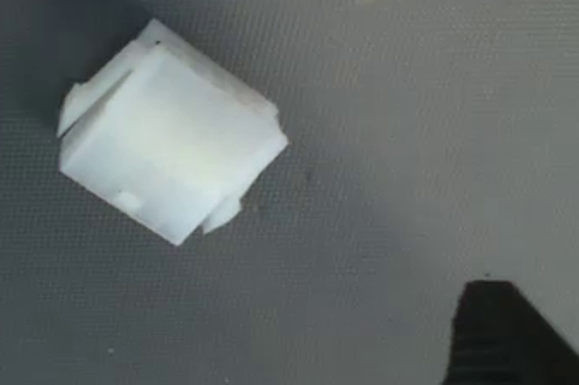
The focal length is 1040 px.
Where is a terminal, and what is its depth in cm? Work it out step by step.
Location: (174, 133)
Edges: (87, 80), (245, 194)
Size in pixels = sqrt((245 - 87)**2 + (194 - 80)**2) = 195 px
Real size ~ 2.8 cm
Depth = focal length * real size / size in pixels = 1040 * 2.8 / 195 = 14.9 cm
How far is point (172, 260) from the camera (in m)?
0.166
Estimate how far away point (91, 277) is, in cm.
16.5
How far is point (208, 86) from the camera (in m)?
0.146
